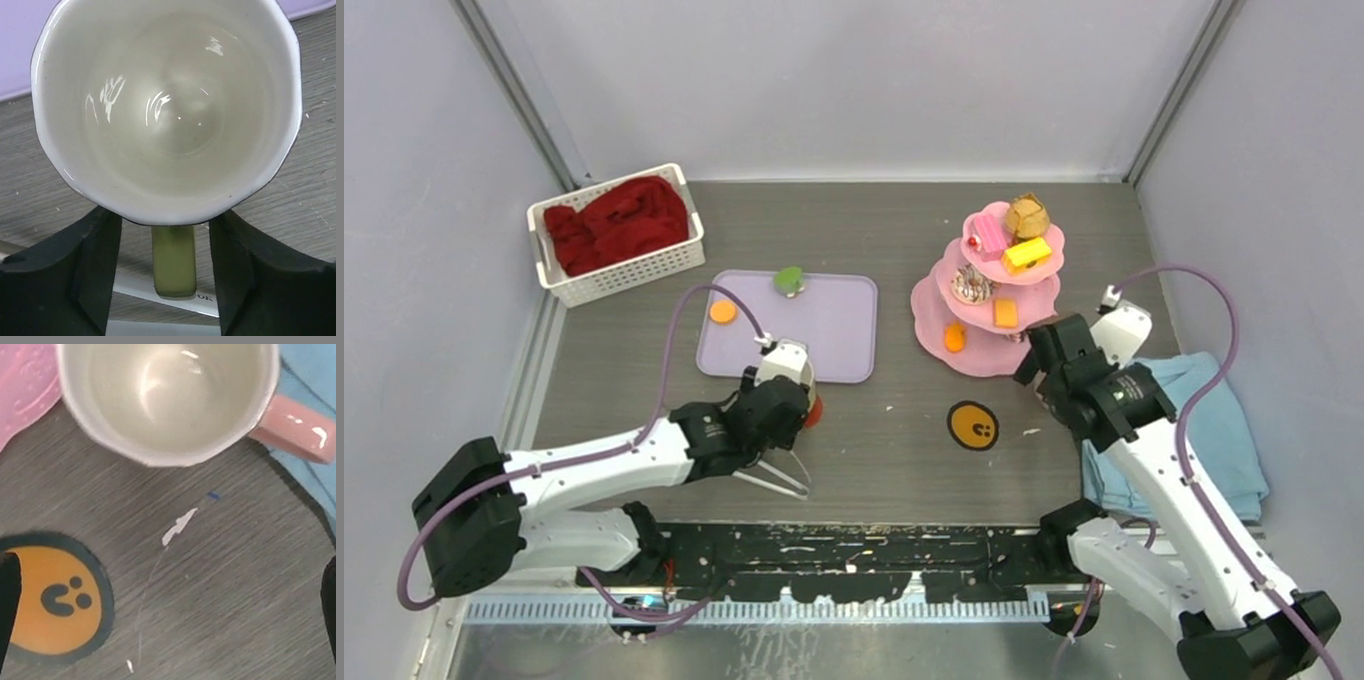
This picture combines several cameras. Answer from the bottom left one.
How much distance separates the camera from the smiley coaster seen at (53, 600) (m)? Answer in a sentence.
The range from the camera to the smiley coaster seen at (53, 600) is 0.316 metres.
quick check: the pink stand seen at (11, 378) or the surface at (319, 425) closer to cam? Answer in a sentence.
In the depth comparison of the pink stand seen at (11, 378) and the surface at (319, 425), the closer one is the surface at (319, 425).
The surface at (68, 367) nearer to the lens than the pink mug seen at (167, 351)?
Yes.
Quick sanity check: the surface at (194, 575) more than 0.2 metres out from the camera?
Yes.
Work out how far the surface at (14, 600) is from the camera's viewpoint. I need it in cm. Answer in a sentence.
The depth of the surface at (14, 600) is 14.9 centimetres.
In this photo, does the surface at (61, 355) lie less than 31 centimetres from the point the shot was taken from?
Yes.
